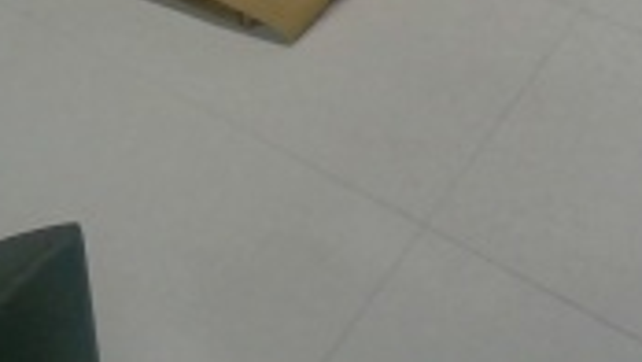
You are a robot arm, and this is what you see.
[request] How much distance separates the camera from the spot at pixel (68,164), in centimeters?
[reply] Around 24.9 cm.
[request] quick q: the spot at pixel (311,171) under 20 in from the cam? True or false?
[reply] true
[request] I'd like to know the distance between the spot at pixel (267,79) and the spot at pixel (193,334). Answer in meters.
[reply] Just about 0.085 m.
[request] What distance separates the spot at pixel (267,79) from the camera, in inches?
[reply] Maybe 10.0 in.
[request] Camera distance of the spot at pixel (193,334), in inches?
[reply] Around 8.3 in.
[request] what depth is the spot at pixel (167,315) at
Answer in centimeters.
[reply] Roughly 21.5 cm from the viewpoint.
